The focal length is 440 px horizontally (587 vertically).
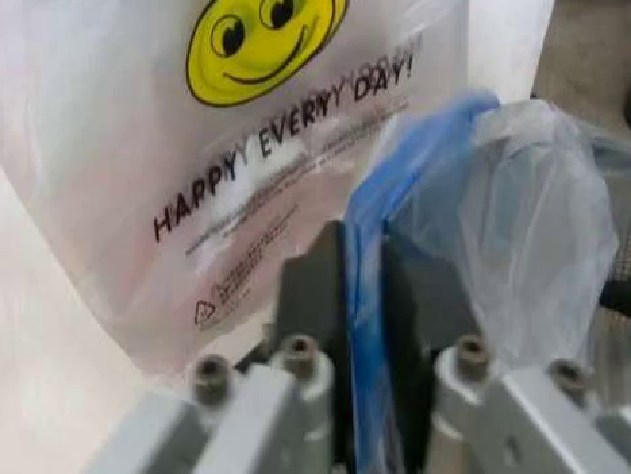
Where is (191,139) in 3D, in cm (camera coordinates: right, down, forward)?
(-8.0, -4.8, 28.9)

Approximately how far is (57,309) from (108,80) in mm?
162

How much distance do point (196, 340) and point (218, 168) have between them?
10.6 cm

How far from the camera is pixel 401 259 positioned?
11.4 centimetres

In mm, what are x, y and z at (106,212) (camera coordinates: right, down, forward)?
(-122, -11, 259)

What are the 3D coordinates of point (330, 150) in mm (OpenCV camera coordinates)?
(13, -51, 349)

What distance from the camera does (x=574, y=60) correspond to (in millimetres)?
848

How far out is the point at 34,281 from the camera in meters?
0.31

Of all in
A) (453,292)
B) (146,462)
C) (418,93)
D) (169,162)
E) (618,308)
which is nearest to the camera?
(146,462)

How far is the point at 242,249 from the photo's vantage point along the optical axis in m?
0.34

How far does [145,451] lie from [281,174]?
0.899ft

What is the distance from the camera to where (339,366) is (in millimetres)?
93

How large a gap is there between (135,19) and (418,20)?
20.2 centimetres

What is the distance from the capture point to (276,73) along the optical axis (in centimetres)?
30.8

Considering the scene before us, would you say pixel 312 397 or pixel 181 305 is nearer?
pixel 312 397

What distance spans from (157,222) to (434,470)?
24.0 centimetres

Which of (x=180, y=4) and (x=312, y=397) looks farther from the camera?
(x=180, y=4)

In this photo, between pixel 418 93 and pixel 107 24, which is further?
pixel 418 93

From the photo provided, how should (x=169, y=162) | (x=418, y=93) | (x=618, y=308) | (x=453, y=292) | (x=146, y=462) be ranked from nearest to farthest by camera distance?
1. (x=146, y=462)
2. (x=453, y=292)
3. (x=618, y=308)
4. (x=169, y=162)
5. (x=418, y=93)

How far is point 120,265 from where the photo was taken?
10.89 inches

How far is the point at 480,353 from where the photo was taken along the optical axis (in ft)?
0.28

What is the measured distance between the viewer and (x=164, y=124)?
272mm

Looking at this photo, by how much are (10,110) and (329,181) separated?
21.9 cm
